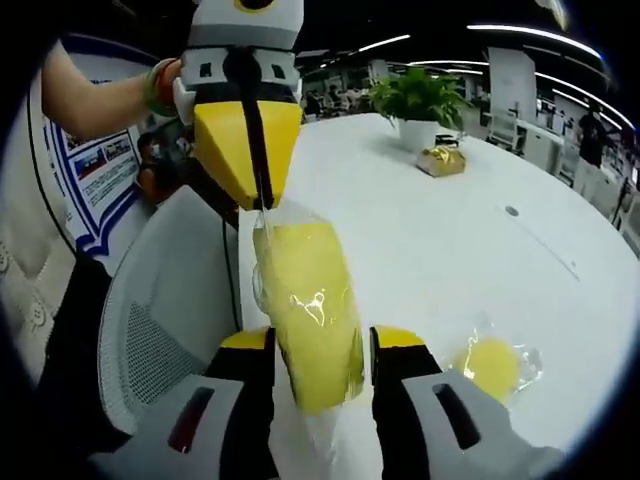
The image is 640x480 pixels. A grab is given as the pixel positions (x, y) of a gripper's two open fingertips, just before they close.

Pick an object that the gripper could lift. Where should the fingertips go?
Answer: [[217, 291], [366, 226]]

